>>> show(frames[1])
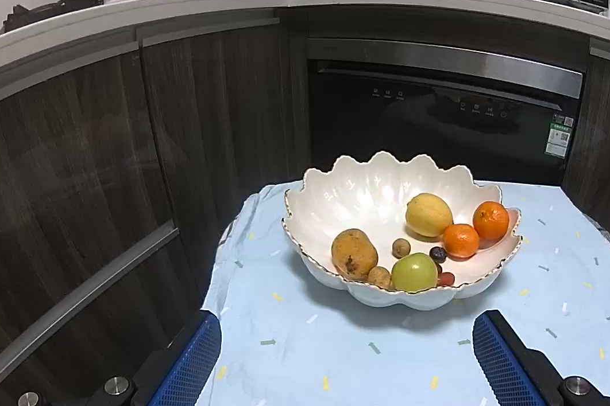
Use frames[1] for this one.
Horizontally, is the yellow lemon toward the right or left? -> Right.
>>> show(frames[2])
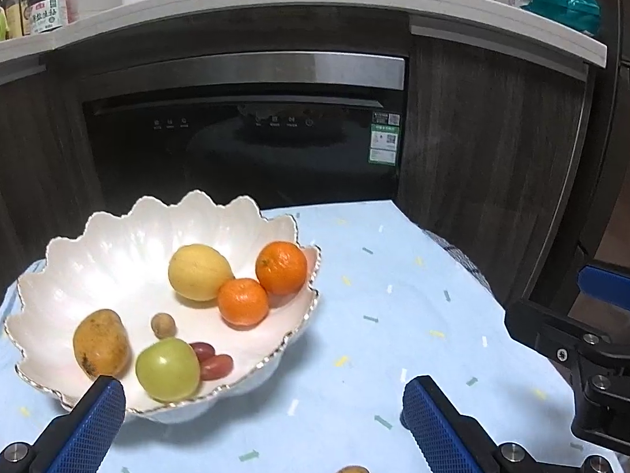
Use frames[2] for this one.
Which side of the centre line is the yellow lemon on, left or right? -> Left.
